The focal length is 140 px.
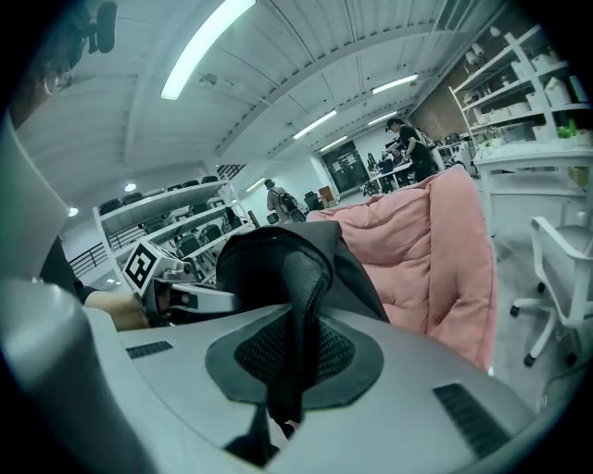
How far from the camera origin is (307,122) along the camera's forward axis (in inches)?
135.62

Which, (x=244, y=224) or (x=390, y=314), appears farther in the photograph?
(x=244, y=224)

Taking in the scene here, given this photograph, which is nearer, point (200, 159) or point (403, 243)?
point (403, 243)

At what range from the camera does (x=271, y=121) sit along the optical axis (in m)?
2.73

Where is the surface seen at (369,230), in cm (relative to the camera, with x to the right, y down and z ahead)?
(25.3, -2.2, 46.2)

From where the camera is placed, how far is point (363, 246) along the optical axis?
48.6cm

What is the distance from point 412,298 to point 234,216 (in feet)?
7.65

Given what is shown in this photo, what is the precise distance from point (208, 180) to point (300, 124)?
3073mm

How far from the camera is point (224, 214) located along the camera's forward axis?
2.34 metres

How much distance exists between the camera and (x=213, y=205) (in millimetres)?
2143

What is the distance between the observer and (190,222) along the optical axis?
1.71 metres

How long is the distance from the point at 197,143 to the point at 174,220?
1745 mm

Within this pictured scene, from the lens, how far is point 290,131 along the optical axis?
3617 millimetres

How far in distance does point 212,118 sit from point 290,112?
1.82 m

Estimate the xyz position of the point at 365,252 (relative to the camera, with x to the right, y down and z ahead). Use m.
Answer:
(0.252, 0.060, 0.488)

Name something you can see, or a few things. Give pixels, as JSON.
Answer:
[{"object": "backpack", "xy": [268, 255]}, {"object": "mesh strap", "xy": [293, 306]}, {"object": "armchair", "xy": [435, 240]}]

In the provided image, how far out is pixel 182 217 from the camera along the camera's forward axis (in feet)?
5.67

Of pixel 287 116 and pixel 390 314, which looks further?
pixel 287 116
